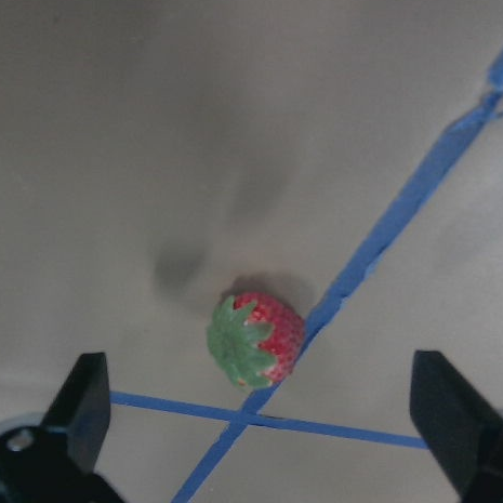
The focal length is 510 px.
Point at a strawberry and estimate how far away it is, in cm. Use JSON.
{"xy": [254, 332], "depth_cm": 15.9}
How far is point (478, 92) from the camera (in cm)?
13.1
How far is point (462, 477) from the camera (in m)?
0.11
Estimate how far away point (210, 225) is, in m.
0.16
